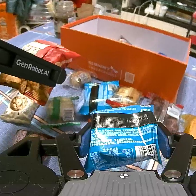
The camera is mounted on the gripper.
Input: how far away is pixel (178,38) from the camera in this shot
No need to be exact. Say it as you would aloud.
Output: Thirty-eight centimetres
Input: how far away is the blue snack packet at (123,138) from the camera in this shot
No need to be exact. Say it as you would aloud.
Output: Eleven centimetres
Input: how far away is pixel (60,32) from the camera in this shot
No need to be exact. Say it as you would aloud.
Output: Thirty-six centimetres
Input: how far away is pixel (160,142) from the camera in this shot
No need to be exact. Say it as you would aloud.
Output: Ten centimetres
